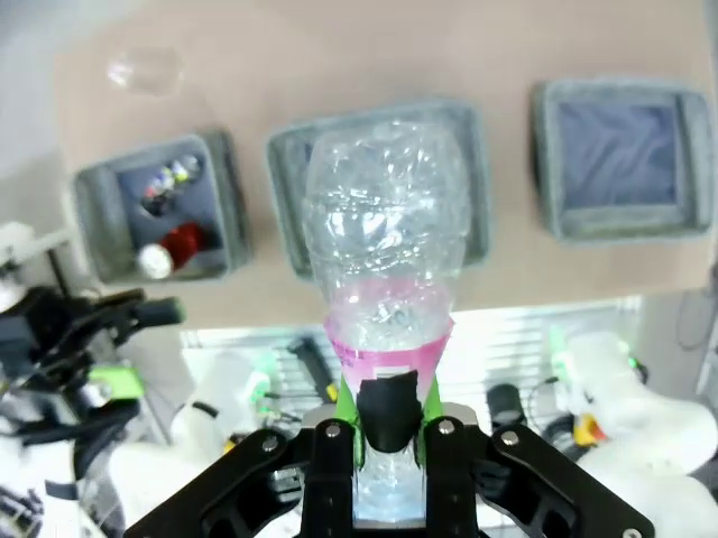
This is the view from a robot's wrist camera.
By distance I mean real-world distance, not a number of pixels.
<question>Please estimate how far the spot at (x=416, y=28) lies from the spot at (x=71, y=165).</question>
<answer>0.674 m</answer>
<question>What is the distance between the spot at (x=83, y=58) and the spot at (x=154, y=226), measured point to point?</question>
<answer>0.369 m</answer>
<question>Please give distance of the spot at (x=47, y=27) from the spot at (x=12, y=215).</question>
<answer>1.131 m</answer>
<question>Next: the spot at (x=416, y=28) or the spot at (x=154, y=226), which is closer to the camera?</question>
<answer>the spot at (x=416, y=28)</answer>
